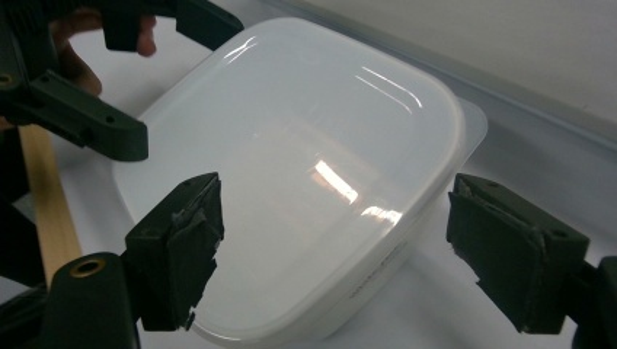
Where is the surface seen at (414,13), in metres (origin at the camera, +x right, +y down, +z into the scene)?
(0.067, -0.102, 0.198)

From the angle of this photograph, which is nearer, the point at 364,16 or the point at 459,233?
the point at 459,233

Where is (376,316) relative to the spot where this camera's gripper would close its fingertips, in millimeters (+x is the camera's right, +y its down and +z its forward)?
(21, 53, 24)

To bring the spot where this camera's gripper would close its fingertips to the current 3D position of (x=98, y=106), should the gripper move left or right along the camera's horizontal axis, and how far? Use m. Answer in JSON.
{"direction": "left", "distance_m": 0.088}

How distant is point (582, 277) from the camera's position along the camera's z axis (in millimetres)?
67

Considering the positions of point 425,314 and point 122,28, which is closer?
point 425,314

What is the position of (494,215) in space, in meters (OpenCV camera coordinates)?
(0.048, 0.011, 0.081)

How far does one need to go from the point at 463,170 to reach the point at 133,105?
0.860 ft

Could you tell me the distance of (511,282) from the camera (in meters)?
0.077

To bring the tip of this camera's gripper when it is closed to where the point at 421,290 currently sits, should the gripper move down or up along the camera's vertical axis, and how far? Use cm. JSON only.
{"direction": "down", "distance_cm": 4.1}

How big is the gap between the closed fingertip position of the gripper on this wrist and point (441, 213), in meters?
0.066

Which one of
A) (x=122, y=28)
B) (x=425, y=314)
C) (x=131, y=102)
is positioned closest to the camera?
(x=425, y=314)

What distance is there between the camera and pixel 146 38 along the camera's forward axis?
180 mm

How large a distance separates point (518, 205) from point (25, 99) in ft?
0.552

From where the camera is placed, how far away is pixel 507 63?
0.159 meters

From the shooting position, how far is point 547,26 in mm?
162

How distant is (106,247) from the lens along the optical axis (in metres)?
0.202

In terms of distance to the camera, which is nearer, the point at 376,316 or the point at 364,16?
the point at 376,316

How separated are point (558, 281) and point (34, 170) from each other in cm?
38.5

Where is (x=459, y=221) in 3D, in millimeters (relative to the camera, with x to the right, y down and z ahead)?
(46, 14, 96)

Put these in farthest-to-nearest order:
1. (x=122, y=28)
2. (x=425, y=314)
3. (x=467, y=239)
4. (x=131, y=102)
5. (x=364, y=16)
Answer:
(x=131, y=102)
(x=364, y=16)
(x=122, y=28)
(x=425, y=314)
(x=467, y=239)

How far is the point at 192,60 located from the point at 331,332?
0.249 m

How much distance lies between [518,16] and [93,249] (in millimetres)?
291

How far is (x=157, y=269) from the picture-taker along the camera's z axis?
0.060 meters

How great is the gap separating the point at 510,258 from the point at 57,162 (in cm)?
32.0

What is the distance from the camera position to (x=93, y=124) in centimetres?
11.6

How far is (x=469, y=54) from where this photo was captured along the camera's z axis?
0.169 m
